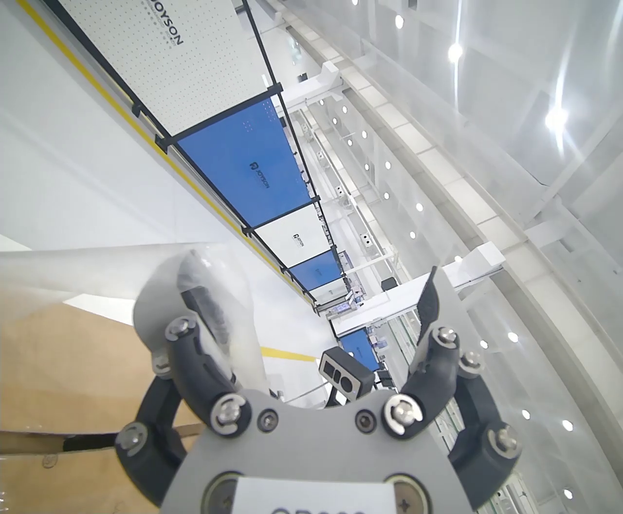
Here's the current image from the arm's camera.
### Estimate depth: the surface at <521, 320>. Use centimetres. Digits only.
616.7

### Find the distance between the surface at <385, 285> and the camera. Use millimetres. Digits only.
7263

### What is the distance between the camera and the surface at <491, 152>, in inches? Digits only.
236.6

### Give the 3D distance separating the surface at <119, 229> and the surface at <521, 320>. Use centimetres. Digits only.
854.8

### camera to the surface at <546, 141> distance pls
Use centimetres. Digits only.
474.0

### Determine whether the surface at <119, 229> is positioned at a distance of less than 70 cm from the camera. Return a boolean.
False

